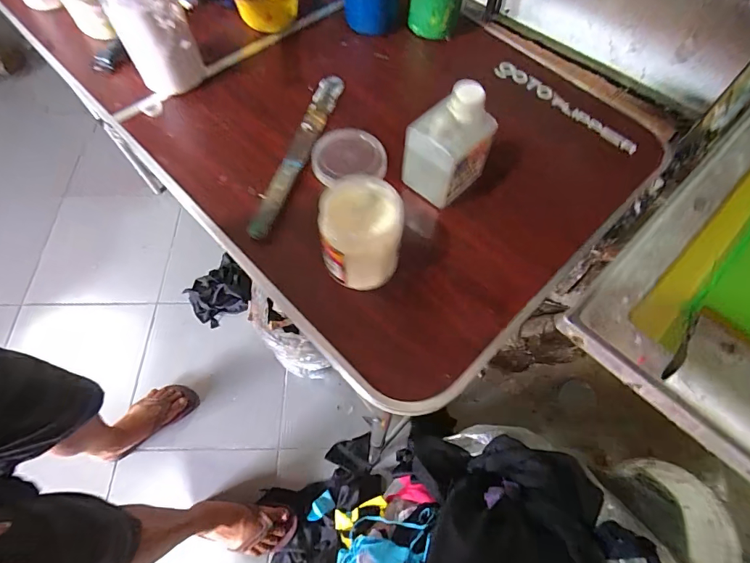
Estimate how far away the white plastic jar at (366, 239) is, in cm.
44.7
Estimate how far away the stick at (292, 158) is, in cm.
56.2
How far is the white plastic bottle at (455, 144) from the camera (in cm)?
49.9
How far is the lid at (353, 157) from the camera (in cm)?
55.2
